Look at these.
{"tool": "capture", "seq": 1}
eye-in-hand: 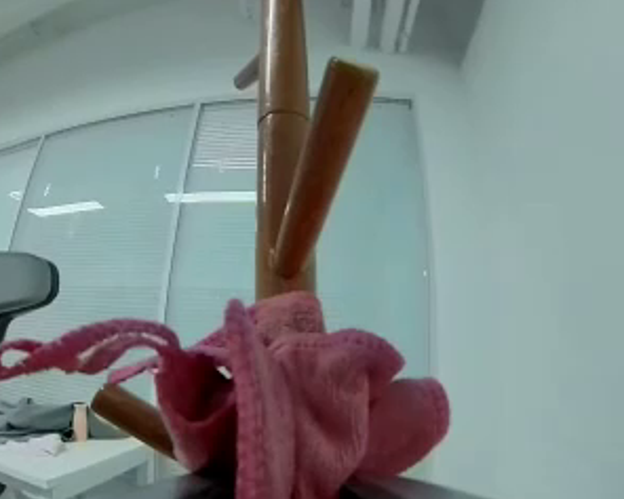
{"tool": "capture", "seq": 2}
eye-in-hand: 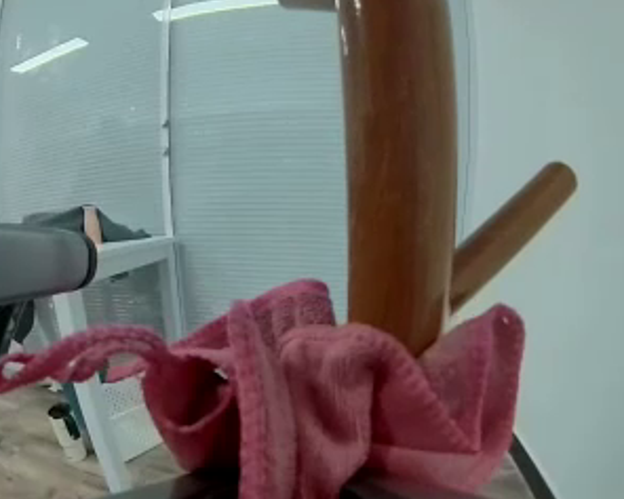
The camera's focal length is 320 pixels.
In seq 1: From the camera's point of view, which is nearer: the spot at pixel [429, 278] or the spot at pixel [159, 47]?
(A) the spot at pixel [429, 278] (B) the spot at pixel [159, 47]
(A)
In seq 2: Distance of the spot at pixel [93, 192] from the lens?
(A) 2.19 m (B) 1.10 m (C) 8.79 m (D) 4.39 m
(B)
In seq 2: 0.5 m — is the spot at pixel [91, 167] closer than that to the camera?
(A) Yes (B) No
(B)
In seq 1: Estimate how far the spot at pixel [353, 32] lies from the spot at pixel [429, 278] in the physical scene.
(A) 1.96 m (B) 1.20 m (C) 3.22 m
(B)
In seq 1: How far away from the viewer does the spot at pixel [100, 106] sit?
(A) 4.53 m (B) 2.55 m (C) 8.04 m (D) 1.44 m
(D)
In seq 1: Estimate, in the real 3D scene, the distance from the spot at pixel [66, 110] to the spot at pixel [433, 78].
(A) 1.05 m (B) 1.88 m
(B)
